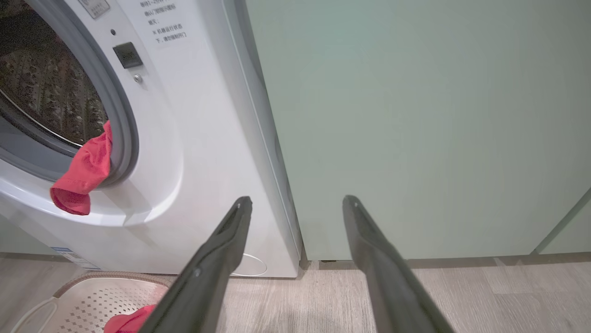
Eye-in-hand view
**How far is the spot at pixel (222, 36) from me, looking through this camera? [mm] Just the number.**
206

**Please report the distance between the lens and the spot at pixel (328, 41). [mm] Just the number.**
207

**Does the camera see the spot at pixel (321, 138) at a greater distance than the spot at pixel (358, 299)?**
No.

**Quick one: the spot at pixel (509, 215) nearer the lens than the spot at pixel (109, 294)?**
Yes.

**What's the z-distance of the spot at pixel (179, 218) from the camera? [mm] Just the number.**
392

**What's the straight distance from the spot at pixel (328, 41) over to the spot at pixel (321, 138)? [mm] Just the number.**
103

